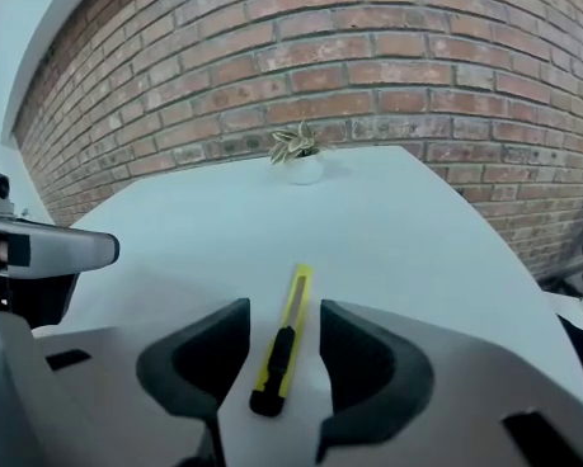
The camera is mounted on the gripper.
Q1. Is the surface at (250, 98) nearer the camera than the surface at (156, 286), or is it the reverse?
A1. The surface at (156, 286)

Q2. Is the surface at (408, 138) nearer the camera than the surface at (311, 179), or is it the reverse?
A2. The surface at (311, 179)

Q3. Is the surface at (362, 48) nearer the camera than the surface at (433, 287), or is it the reverse?
A3. The surface at (433, 287)

